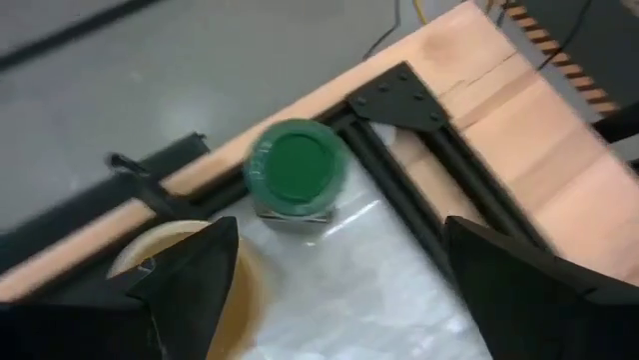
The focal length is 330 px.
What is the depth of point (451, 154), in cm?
25.3
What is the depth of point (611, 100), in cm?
120.5
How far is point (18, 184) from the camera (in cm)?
107.3
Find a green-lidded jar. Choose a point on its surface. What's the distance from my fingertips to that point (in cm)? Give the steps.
Where the fingertips would meet: at (348, 234), depth ≈ 10.9 cm
Green-lidded jar: at (296, 161), depth ≈ 14.9 cm
Forward = object depth - fingertip depth = 14.9 - 10.9 = 4.0 cm
Right of the fingertips ≈ -2.0 cm
Down from the fingertips ≈ -2.7 cm
Total distance = √(forward² + right² + down²) = √(4.0² + (-2.0)² + (-2.7)²) = 5.2 cm
